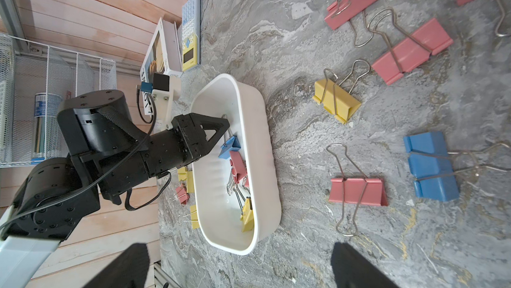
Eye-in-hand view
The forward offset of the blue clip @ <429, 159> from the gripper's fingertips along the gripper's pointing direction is 79 mm.
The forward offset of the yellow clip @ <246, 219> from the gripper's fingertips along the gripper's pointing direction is 179 mm.
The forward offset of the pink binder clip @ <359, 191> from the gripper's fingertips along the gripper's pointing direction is 103 mm.
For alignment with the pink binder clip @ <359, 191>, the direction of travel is right.
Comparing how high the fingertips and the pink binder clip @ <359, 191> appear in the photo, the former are lower.
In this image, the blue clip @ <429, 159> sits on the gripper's right.
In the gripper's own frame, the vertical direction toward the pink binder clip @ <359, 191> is down.
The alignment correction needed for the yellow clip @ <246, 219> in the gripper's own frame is 5 mm right and 171 mm down.
